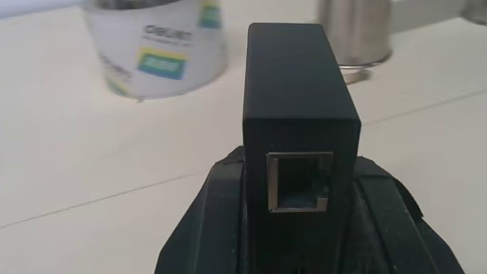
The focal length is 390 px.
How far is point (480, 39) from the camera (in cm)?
31.7
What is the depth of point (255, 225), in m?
0.075
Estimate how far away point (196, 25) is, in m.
0.263
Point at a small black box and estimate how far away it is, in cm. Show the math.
Position in the image: (296, 122)
Edge pixels: (243, 171), (353, 171)
Size in the image = 353 - 243 = 110 px
Actual size: about 2.0 cm
Distance from the camera = focal length * actual size / size in the image = 390 * 2.0 / 110 = 7.1 cm
